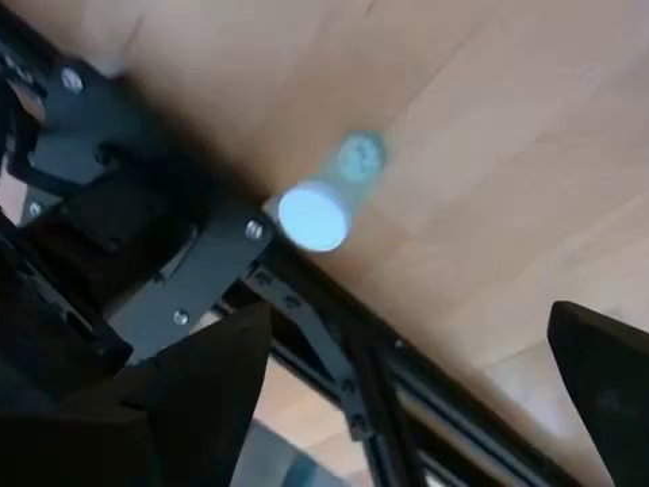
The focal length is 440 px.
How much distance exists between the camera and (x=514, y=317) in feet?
0.750

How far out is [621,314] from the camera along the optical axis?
203 mm

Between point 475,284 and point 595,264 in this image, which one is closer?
point 595,264

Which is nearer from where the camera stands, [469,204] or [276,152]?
[469,204]

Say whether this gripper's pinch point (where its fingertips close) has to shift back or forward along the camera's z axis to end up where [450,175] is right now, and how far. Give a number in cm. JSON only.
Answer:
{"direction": "forward", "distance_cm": 8.9}

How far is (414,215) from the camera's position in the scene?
216 millimetres

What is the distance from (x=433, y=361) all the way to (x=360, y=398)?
0.213ft

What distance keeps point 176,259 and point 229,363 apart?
0.186 m

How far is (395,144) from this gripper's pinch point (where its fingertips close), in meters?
0.113

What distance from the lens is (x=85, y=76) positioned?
21.2 cm

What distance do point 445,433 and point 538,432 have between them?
0.062 m

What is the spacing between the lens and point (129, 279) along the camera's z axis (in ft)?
0.696

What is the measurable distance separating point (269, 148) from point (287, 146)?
1.0cm

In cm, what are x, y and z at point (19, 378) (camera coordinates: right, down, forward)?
(-9.5, 4.2, 14.5)

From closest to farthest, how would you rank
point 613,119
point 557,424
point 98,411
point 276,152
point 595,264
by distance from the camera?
point 98,411, point 613,119, point 595,264, point 276,152, point 557,424

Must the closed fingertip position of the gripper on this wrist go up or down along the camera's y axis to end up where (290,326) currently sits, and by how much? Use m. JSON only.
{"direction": "down", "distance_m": 0.032}

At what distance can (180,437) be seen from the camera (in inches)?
2.75

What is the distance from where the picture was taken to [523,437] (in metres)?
0.283

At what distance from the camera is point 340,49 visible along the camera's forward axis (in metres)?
0.184

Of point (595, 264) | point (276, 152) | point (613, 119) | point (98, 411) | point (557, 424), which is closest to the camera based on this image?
point (98, 411)

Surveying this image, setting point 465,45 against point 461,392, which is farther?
point 461,392

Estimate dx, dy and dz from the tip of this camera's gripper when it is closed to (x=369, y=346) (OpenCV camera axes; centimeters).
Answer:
(0.6, 3.9, 14.3)

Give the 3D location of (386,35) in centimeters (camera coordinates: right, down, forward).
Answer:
(2.5, -8.3, 17.4)

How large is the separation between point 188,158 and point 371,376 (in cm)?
14.8

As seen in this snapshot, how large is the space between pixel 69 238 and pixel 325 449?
28.8cm

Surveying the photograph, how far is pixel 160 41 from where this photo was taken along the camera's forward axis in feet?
0.707

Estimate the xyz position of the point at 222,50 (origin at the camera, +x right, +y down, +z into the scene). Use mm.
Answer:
(-46, -88, 206)
